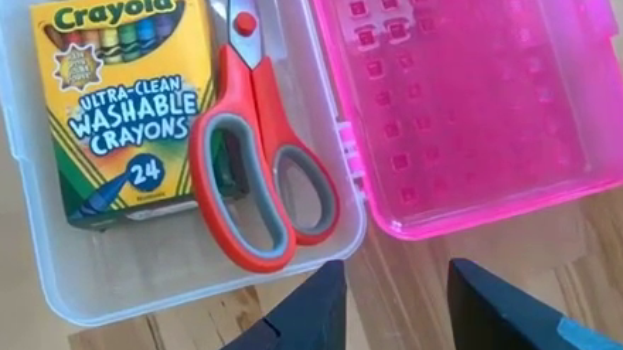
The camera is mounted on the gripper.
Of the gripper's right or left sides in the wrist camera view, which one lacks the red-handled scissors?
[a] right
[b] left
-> a
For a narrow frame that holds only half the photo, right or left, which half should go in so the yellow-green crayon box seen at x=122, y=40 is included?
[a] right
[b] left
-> b
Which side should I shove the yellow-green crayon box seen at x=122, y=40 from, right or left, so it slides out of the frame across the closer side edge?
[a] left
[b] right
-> b
